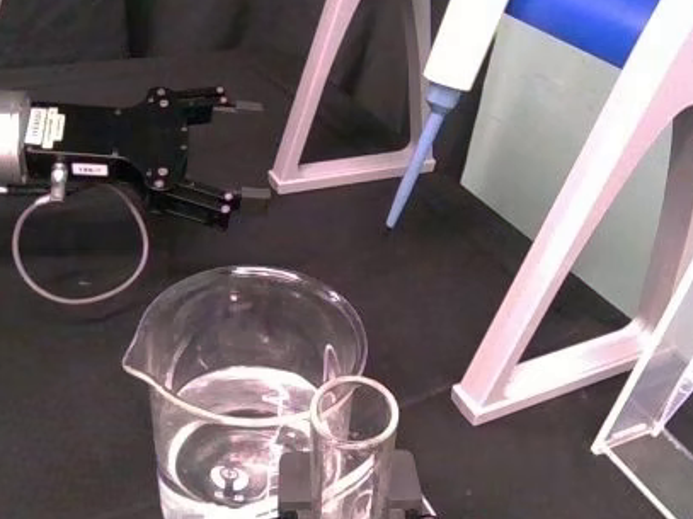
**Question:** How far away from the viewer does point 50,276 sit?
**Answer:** around 46.9 centimetres

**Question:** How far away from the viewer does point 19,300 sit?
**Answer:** around 44.6 centimetres

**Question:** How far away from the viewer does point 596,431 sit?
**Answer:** around 42.3 centimetres

